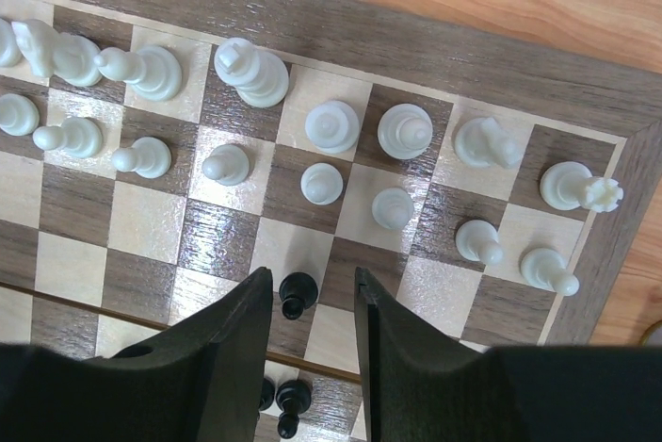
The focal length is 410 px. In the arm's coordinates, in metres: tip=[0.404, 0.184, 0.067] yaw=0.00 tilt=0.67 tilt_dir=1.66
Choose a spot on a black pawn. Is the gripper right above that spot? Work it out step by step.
Black pawn: pixel (298, 286)
Where the gripper would land: (316, 263)
Offset right in the image ≈ -0.007 m
Offset up in the image ≈ -0.008 m
Image right, in the arm's axes = (cos(yaw), sin(yaw)) = (cos(0.00), sin(0.00)) = (1.000, 0.000)
Image up, in the arm's axes = (-sin(yaw), cos(yaw)) = (0.000, 1.000)
Move = offset right × image right + offset up × image up = -0.007 × (1.000, 0.000) + (-0.008) × (0.000, 1.000) = (-0.007, -0.008) m
New position = tip + move = (0.404, 0.184) + (-0.007, -0.008) = (0.397, 0.176) m
Length of the move = √((-0.007)² + (-0.008)²) = 0.011 m
Lined up (within 0.02 m)? 0.011 < 0.02, so yes
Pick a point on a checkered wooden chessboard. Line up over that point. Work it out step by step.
Checkered wooden chessboard: pixel (108, 239)
Where the gripper would land: (316, 263)
Offset right in the image ≈ -0.089 m
Offset up in the image ≈ 0.008 m
Image right, in the arm's axes = (cos(yaw), sin(yaw)) = (cos(0.00), sin(0.00)) = (1.000, 0.000)
Image up, in the arm's axes = (-sin(yaw), cos(yaw)) = (0.000, 1.000)
Move = offset right × image right + offset up × image up = -0.089 × (1.000, 0.000) + 0.008 × (0.000, 1.000) = (-0.089, 0.008) m
New position = tip + move = (0.404, 0.184) + (-0.089, 0.008) = (0.315, 0.192) m
Length of the move = √((-0.089)² + 0.008²) = 0.089 m
Lined up before the move (within 0.02 m)? 0.089 ≥ 0.02, so no
